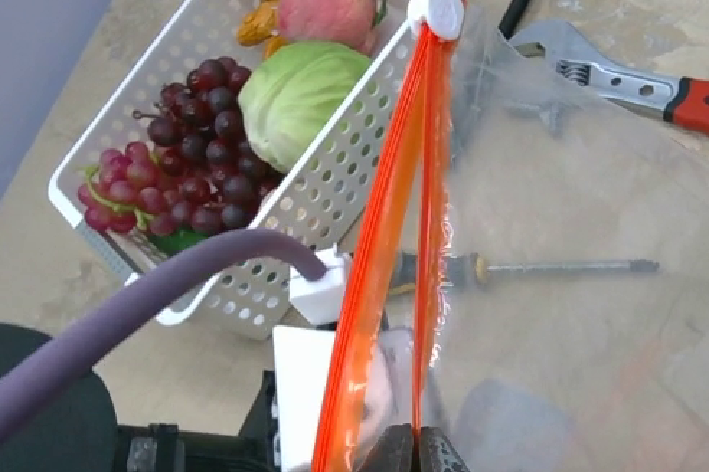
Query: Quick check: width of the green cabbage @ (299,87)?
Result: About 0.085 m across.
